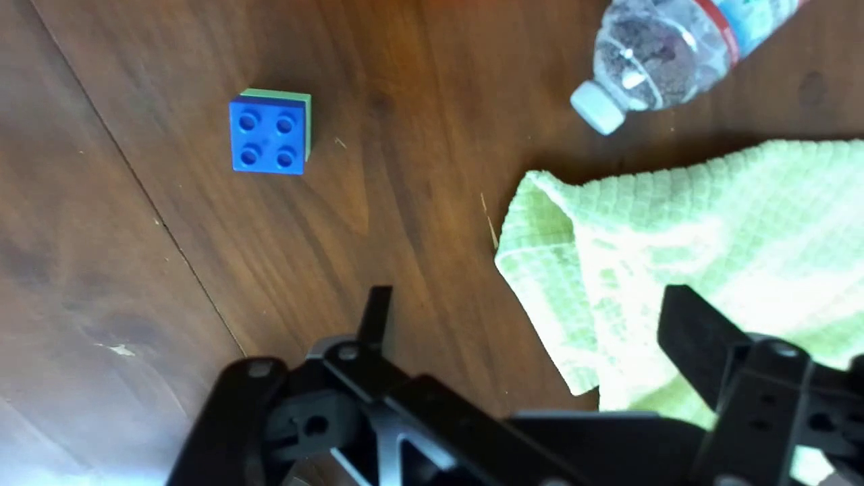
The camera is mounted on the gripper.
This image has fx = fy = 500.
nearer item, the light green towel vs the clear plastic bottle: the clear plastic bottle
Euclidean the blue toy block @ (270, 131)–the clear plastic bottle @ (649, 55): 6.9 inches
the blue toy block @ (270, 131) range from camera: 9.1 inches
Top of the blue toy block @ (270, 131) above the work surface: 1.8 inches
